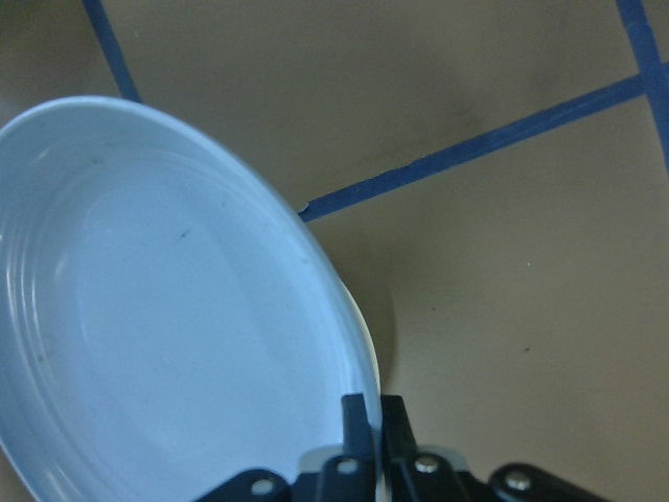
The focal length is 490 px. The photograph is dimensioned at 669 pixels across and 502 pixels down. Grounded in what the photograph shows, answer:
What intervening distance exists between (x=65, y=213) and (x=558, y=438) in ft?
0.864

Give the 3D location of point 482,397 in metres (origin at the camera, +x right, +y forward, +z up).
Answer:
(0.079, 0.263, -0.079)

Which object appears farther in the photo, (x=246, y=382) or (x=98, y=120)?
(x=98, y=120)

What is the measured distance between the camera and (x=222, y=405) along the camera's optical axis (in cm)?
18.3

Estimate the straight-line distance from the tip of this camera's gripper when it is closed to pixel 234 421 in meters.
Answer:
0.055

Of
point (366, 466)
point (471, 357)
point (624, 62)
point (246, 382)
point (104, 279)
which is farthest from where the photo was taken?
point (471, 357)

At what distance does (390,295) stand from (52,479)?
176mm

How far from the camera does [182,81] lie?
25.6 centimetres

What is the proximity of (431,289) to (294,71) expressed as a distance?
13.2 centimetres

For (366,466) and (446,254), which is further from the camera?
(446,254)

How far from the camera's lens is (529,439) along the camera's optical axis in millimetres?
264

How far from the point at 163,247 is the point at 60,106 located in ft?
0.188

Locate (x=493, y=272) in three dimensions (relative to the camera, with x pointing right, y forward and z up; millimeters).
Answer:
(81, 249, -10)

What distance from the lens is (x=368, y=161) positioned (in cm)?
24.9

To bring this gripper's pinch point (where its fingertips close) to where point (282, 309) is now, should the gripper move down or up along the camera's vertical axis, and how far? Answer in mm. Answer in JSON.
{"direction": "up", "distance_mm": 39}

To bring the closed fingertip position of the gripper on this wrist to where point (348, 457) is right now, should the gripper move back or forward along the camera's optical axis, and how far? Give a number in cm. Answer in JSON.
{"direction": "back", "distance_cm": 4.2}

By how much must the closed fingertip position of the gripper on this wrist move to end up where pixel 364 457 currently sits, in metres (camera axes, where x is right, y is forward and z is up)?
(-0.005, -0.040, 0.007)

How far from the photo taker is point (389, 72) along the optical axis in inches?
9.42

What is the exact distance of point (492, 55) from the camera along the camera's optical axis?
0.230 meters

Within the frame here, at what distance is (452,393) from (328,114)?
163 mm

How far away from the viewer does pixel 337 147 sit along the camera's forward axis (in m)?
0.250

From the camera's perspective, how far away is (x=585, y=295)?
0.801 ft

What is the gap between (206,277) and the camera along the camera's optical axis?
176 millimetres

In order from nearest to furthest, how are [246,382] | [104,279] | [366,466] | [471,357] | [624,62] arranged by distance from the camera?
[366,466], [246,382], [104,279], [624,62], [471,357]

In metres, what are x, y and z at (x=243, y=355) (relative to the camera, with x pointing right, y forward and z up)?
(-0.033, 0.175, -0.037)

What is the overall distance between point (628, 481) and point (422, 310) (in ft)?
0.475

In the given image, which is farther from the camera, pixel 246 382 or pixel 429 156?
pixel 429 156
